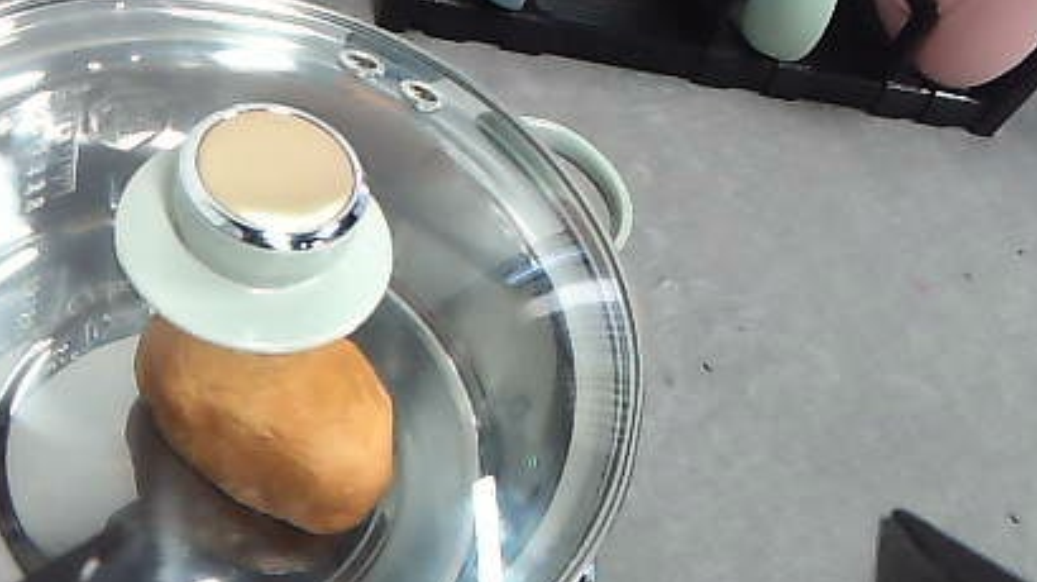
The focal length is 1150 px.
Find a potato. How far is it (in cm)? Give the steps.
Pixel: (289, 431)
Edges: (152, 414), (391, 443)
Size in the image = √((391 - 152)² + (443 - 414)²) = 241 px
Physical size ≈ 7.6 cm
Depth = focal length · physical size / size in the image = 1150 · 7.6 / 241 = 36.3 cm
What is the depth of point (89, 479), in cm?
39.0
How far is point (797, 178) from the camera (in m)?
0.67
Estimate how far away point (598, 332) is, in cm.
37.3
